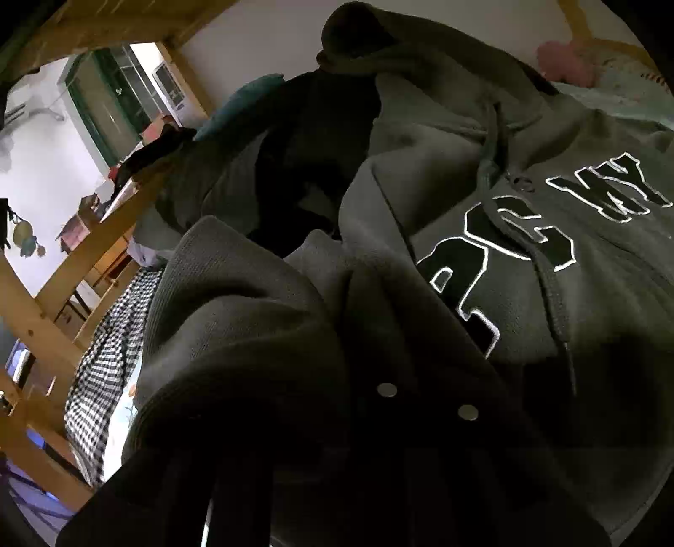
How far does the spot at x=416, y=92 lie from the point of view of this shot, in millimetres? The depth is 220 millimetres.
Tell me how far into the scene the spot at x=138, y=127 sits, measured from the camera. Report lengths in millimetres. It's 1200 millimetres away.
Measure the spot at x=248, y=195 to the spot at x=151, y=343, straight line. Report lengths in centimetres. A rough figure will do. About 21 centimetres apart.
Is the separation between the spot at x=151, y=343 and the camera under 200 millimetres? yes
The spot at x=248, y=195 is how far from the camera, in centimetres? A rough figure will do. Looks like 26 centimetres.
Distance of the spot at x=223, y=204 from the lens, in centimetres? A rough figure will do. The camera is 28 centimetres from the spot at x=223, y=204.
